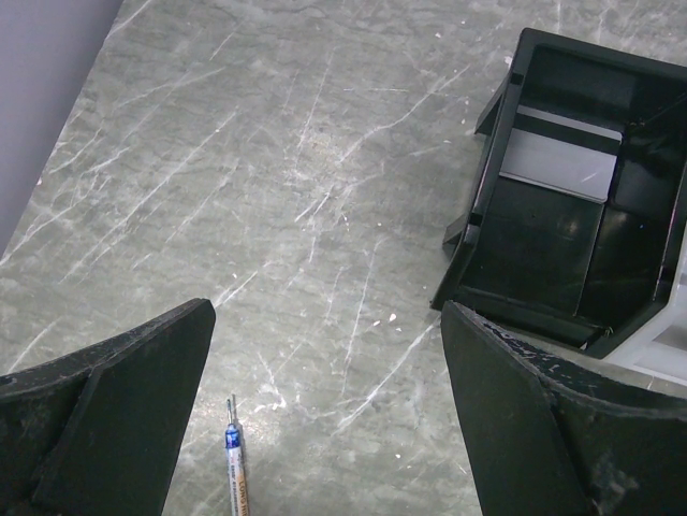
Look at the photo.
Out of the tray @ (558, 226) and the spot at pixel (657, 172), the one further from the camera is the tray @ (558, 226).
From the viewpoint of this photo, the pen @ (235, 469) is 12.1 inches away.
Of the spot at pixel (458, 353) and the spot at pixel (458, 109), the lower depth value goes to the spot at pixel (458, 353).
Seen from the camera, the spot at pixel (614, 475) lies at a depth of 2.4 inches.
